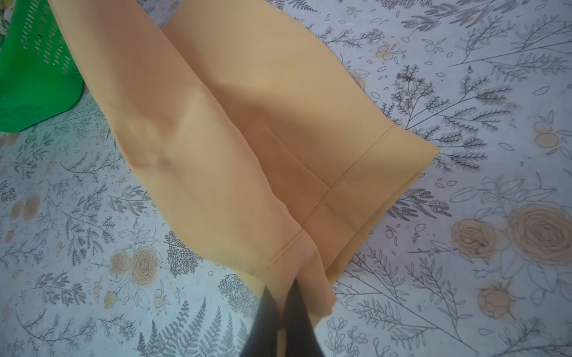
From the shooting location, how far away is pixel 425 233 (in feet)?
0.53

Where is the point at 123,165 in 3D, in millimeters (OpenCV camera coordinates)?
(-224, -12, 283)

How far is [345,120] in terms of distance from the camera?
187 millimetres

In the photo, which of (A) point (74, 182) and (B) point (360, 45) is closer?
(B) point (360, 45)

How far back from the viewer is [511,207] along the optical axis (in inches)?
5.91

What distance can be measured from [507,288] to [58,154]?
577mm

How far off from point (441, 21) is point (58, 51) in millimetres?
528

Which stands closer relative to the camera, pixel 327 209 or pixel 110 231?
pixel 327 209

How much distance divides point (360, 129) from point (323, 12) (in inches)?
6.16

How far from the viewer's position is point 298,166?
186mm

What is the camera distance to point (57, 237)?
289 mm

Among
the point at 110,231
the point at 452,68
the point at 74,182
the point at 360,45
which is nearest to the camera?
the point at 452,68

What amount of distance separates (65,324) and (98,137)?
0.778 feet

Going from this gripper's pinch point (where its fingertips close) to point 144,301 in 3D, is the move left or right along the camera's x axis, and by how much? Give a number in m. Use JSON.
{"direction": "left", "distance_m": 0.155}

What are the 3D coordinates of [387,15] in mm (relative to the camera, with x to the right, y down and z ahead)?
(114, -161, 216)

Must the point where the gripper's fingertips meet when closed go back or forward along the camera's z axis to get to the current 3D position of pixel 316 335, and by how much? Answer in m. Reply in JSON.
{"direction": "forward", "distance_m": 0.072}

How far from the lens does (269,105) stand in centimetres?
20.5

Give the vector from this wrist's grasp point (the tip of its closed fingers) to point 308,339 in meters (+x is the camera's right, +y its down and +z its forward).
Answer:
(0.007, -0.004, -0.035)

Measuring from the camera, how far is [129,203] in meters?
0.26

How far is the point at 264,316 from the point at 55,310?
0.36m

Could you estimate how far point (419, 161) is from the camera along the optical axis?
0.567 feet

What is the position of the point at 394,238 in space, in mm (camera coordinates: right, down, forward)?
(94, 49, 167)

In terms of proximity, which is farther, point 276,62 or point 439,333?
point 276,62

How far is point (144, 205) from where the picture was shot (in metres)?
0.26

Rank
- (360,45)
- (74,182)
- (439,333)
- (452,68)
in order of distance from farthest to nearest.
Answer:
1. (74,182)
2. (360,45)
3. (452,68)
4. (439,333)

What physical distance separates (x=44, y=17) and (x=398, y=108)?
1.676 ft

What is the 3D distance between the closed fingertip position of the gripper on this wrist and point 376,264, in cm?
10.8
